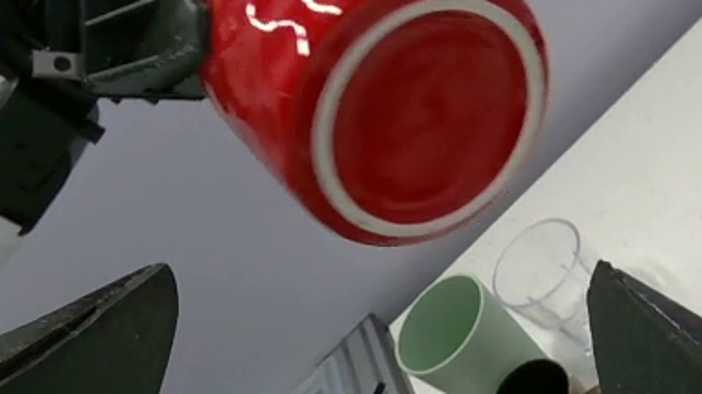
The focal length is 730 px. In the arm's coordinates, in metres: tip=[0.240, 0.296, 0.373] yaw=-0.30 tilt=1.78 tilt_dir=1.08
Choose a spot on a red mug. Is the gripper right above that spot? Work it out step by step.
Red mug: at (376, 65)
Going straight down, the gripper lands: below the image
Gap right in the image ~ 0.013 m
Gap up in the image ~ 0.056 m
Image right, in the arm's axes = (cos(yaw), sin(yaw)) = (cos(-0.30), sin(-0.30)) = (0.955, -0.296)
Image up, in the arm's axes = (-sin(yaw), cos(yaw)) = (0.296, 0.955)
Move = gap right * image right + gap up * image up = 0.013 * (0.955, -0.296) + 0.056 * (0.296, 0.955) = (0.029, 0.050) m
New position = tip + move = (0.240, 0.296) + (0.029, 0.050) = (0.269, 0.346) m
Distance to move = sqrt(0.029**2 + 0.050**2) = 0.058 m
Lined up (within 0.02 m)? 0.058 >= 0.02, so no
